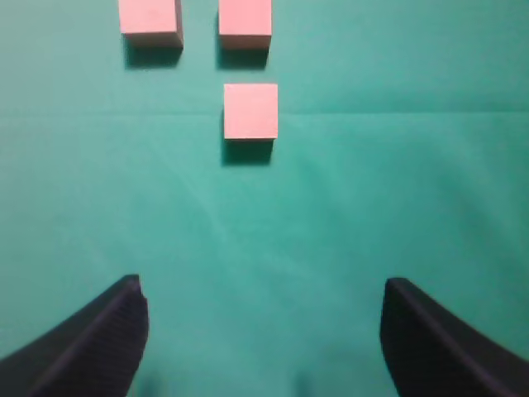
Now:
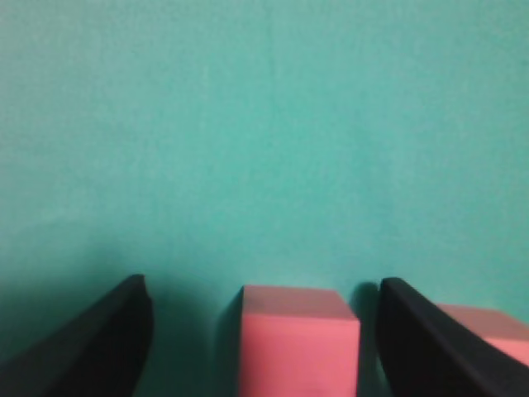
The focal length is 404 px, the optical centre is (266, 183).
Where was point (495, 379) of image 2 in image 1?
on the gripper
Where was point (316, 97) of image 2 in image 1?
out of view
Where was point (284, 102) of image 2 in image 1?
out of view
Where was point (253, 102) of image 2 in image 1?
out of view
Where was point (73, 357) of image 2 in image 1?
on the gripper
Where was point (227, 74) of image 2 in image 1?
out of view
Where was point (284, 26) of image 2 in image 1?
out of view
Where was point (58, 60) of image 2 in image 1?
out of view
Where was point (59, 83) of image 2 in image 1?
out of view
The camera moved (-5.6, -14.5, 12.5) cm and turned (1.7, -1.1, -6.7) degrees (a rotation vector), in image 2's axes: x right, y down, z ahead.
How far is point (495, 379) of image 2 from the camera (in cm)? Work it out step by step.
In image 1: it moves with the camera, so can't triangulate
Depth by eye ≈ 7.0 cm
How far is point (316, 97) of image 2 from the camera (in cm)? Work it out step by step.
In image 1: out of view, so can't triangulate
Depth by eye ≈ 13.2 cm
